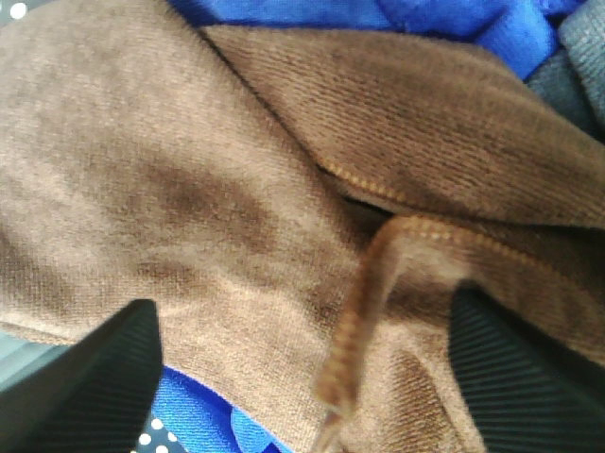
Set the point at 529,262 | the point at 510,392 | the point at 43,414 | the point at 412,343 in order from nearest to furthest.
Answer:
1. the point at 43,414
2. the point at 510,392
3. the point at 529,262
4. the point at 412,343

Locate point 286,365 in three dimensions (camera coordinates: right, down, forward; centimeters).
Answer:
(-0.5, 5.8, 17.0)

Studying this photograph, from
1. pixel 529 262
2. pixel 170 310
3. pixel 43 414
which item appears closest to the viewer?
pixel 43 414

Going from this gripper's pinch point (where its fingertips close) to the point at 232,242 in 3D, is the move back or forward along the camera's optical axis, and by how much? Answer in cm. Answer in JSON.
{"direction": "forward", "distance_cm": 2.4}

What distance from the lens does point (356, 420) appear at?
0.493 feet

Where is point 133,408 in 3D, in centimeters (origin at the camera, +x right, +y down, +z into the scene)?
(-3.7, 4.4, 10.3)

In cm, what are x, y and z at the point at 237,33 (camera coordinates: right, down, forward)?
(-1.8, -5.0, 13.5)

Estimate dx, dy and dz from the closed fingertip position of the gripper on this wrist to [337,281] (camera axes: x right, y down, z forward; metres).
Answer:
(0.012, -0.008, 0.025)

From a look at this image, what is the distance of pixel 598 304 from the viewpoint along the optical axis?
115mm

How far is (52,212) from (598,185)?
0.146 meters

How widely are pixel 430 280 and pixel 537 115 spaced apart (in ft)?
0.158

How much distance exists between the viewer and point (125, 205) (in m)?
0.140

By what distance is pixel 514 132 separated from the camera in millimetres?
108

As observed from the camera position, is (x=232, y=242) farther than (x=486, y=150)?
Yes

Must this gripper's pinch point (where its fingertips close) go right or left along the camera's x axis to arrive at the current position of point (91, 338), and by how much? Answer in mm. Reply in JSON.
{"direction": "left", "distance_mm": 42}

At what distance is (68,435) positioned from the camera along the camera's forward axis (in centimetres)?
7.6

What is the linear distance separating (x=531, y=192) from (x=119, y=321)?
0.097 m

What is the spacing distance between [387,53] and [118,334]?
9.2cm

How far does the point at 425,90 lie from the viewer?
11.5 centimetres

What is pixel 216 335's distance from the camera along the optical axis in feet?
0.582

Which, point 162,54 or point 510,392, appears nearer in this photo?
point 510,392

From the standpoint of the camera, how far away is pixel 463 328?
11.2cm

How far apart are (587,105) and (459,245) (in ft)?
0.160

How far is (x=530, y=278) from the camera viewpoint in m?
0.116

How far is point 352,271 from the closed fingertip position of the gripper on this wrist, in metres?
0.027

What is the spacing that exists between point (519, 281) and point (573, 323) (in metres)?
0.016

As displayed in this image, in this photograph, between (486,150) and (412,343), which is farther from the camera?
(412,343)
